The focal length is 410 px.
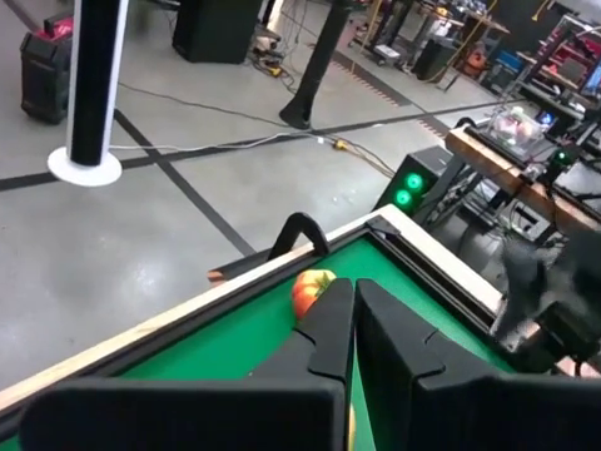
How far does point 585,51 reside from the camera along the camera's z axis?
2566 millimetres

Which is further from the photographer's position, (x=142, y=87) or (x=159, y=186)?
(x=142, y=87)

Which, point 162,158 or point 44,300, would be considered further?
point 162,158

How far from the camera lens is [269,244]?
1.994 meters

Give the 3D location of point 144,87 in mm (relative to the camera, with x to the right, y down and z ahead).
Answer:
(-1022, -911, 2715)

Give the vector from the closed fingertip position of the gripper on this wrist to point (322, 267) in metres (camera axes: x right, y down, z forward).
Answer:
(0.022, 0.050, 0.569)

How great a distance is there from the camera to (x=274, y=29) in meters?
4.431

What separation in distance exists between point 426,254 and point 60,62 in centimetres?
188.8

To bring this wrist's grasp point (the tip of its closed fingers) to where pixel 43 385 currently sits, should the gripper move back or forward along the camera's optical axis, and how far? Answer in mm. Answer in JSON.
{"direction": "forward", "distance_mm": 277}

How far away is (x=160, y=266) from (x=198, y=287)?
175 millimetres

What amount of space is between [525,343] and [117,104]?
246.5 centimetres

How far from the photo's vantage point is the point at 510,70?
527.4cm

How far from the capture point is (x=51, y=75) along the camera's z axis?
1865 millimetres

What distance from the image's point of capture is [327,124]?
3.384 meters

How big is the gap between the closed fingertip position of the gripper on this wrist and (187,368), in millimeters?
406

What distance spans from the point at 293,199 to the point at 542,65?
195.3 cm

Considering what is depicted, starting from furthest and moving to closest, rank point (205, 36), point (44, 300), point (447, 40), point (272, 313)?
point (447, 40) → point (205, 36) → point (44, 300) → point (272, 313)

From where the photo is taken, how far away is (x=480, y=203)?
8.869 ft

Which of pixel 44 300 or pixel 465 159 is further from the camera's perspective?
pixel 465 159

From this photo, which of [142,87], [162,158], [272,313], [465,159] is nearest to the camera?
[272,313]

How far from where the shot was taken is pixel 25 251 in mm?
1480

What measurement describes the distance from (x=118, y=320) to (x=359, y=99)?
134.67 inches

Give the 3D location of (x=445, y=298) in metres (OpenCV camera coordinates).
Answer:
(0.263, 0.133, 0.723)

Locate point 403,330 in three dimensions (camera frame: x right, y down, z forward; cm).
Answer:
(1.9, 1.9, 7.4)

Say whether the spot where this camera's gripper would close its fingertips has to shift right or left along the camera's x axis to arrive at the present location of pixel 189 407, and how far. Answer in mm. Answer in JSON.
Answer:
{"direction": "left", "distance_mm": 25}

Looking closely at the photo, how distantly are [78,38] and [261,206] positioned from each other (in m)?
1.088

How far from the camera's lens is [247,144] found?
8.660 ft
